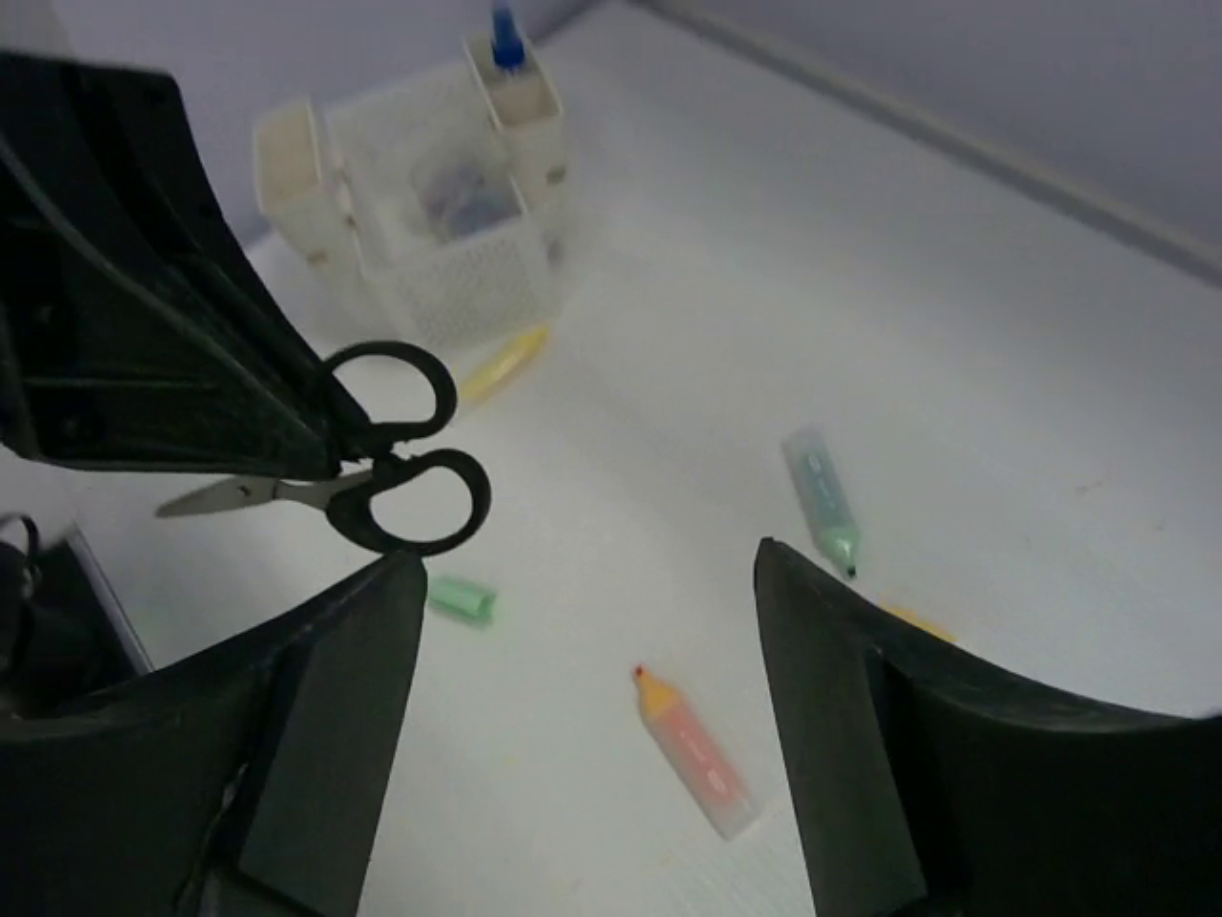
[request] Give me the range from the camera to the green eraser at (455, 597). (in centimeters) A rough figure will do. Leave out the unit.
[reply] 47
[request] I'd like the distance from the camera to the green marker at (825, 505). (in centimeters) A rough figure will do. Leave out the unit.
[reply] 47
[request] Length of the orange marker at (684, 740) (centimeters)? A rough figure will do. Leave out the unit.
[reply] 10
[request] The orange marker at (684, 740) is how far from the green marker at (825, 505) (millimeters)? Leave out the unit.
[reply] 166
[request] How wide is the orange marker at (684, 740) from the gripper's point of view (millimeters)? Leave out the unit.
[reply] 25
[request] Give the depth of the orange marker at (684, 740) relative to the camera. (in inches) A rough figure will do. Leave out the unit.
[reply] 16
